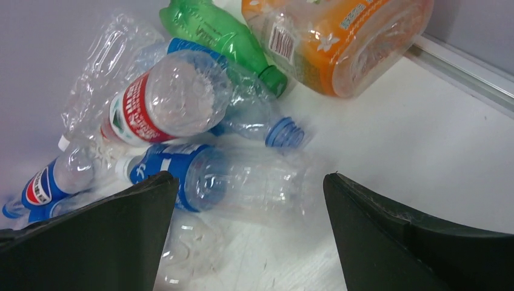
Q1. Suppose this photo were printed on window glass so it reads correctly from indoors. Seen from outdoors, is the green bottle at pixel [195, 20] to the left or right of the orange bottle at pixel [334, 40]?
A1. right

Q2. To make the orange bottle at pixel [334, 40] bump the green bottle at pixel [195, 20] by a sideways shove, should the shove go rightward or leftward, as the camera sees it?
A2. leftward

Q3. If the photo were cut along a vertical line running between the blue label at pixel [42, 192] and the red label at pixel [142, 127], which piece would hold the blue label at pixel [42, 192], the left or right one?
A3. left

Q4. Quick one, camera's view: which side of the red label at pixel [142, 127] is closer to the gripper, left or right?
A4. right

